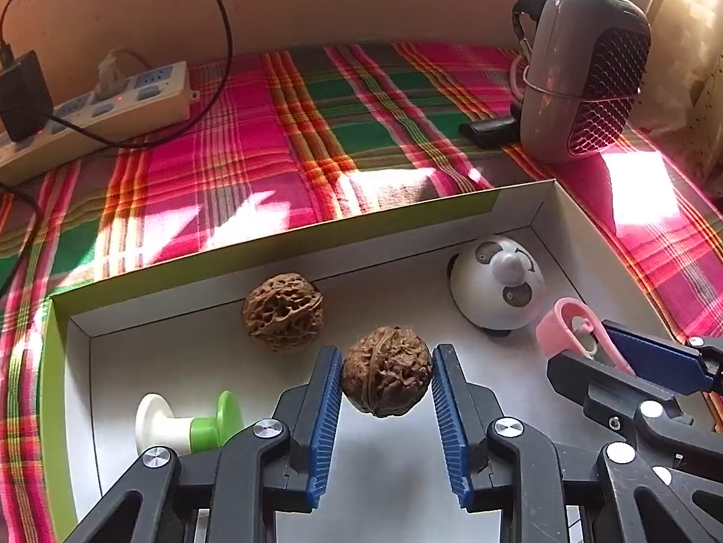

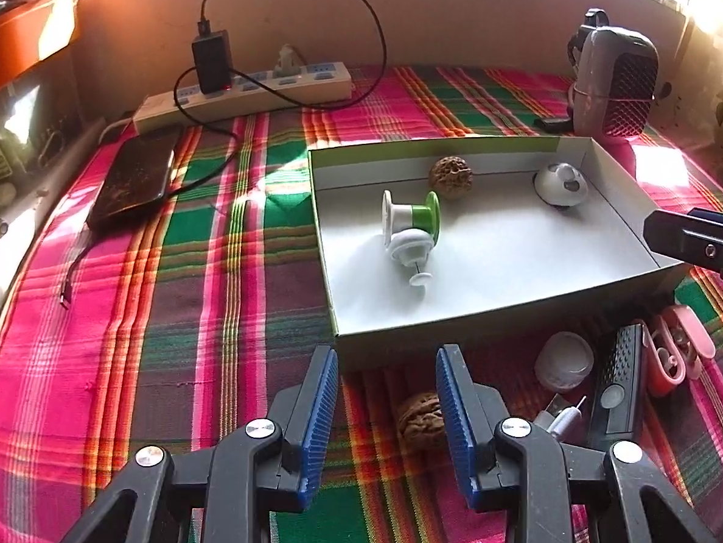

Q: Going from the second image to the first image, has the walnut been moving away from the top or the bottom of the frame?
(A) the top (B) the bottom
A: A
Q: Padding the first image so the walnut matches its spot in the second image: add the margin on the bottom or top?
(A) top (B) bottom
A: B
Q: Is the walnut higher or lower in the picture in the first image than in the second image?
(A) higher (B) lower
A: B
